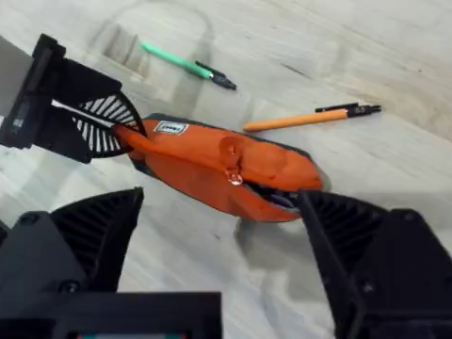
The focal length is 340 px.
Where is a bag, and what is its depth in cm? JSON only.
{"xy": [243, 173], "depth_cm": 30.5}
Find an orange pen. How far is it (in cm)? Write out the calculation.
Location: (341, 112)
Opposite edges: (243, 127), (379, 106)
Apparent size = sqrt((379 - 243)^2 + (127 - 106)^2) = 138 px
Actual size: about 14.5 cm
Distance = focal length * actual size / apparent size = 340 * 14.5 / 138 = 35.7 cm
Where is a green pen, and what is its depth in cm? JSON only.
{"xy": [197, 69], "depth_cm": 42.2}
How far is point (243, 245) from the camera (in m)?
0.392
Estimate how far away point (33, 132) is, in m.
0.300
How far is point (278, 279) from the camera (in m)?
0.377
